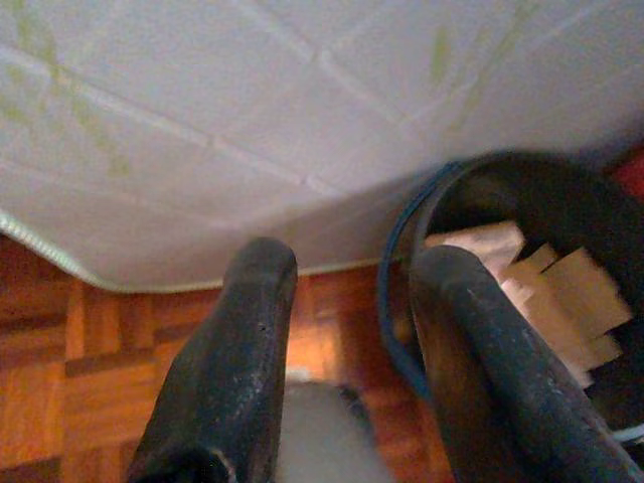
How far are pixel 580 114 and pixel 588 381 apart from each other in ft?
0.936

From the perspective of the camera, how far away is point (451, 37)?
26.7 cm

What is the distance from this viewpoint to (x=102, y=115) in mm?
266

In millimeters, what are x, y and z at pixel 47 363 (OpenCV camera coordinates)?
(-387, 162, 571)

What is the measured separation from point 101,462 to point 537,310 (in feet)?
1.956

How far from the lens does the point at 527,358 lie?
61 mm

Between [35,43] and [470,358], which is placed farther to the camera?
[35,43]

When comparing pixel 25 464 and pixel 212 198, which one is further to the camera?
pixel 25 464

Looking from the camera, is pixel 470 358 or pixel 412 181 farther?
pixel 412 181

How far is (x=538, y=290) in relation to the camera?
1.678ft

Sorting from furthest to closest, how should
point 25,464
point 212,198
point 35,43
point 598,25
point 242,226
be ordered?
point 25,464, point 242,226, point 212,198, point 598,25, point 35,43

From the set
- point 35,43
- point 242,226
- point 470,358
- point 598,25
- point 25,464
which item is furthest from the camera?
point 25,464

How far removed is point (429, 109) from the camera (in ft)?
1.092

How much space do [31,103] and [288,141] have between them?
0.567 ft

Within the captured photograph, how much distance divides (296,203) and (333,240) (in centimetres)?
12.2

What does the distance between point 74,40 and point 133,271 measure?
13.96 inches

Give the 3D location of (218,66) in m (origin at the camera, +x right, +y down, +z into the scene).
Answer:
(-0.064, -0.112, 0.249)

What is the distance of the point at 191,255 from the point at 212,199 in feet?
0.452

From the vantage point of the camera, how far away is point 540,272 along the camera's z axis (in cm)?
51.8

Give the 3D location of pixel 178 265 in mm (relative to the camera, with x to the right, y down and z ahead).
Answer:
(-188, 23, 530)

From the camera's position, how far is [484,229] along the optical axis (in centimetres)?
51.7

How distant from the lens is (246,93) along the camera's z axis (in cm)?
27.5

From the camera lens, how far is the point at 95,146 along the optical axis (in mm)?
292
